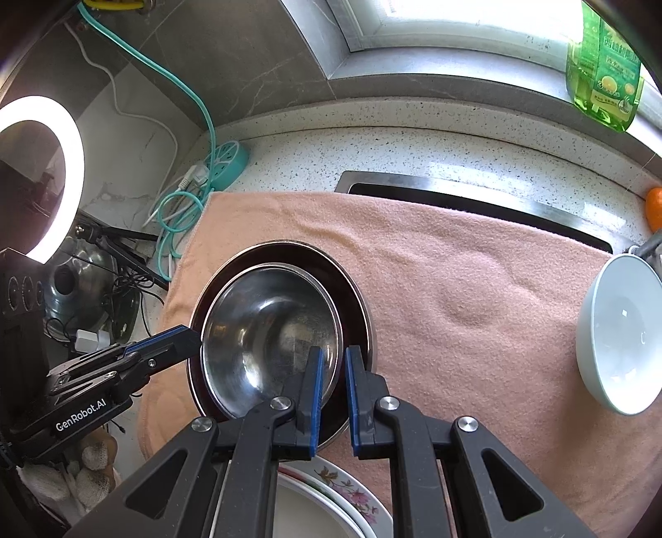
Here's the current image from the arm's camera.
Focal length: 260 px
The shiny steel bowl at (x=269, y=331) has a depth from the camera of 183 millimetres.
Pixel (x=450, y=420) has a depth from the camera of 153 millimetres.
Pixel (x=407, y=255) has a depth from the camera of 208 millimetres.
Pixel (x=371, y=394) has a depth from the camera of 86 millimetres.
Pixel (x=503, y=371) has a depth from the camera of 150 millimetres.
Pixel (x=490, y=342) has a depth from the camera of 161 millimetres.
